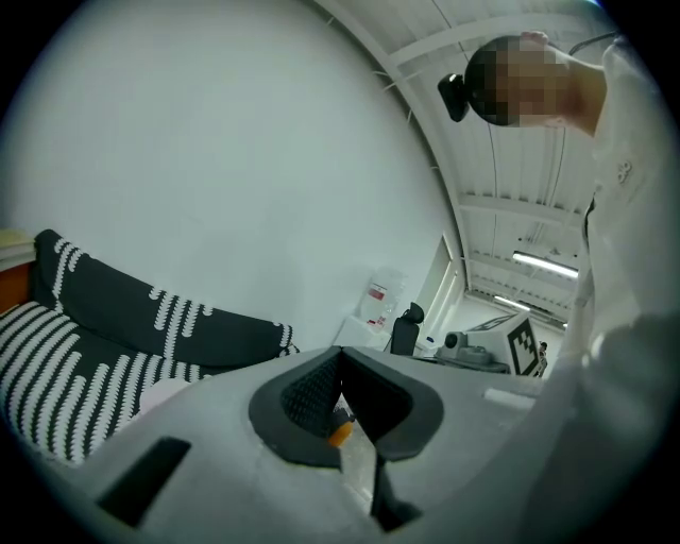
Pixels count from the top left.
The offset in depth of the point at (470, 293) relative to the point at (286, 279) is 3817 mm.
Measured point to point, the point at (262, 324) and the point at (339, 210) are 853 mm apart.
Along the camera's viewing axis, the point at (349, 233) is 1121 mm out.
